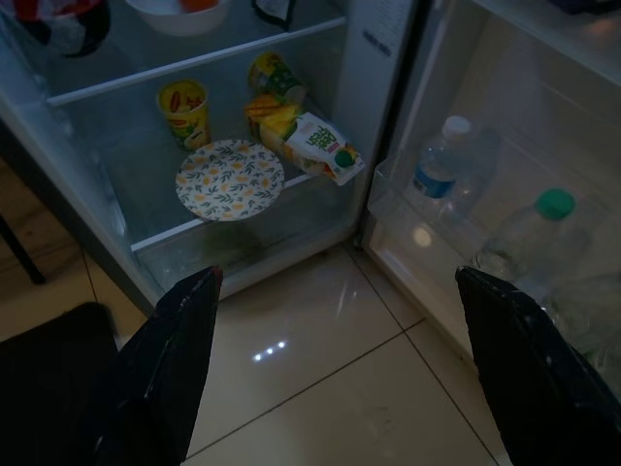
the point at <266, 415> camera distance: 64 centimeters.
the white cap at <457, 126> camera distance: 41 centimeters.
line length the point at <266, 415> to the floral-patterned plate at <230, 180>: 39 centimeters.
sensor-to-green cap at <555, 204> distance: 38 centimeters.
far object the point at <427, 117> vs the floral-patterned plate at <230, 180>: The floral-patterned plate at <230, 180>.
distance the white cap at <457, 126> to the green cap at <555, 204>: 13 centimeters.
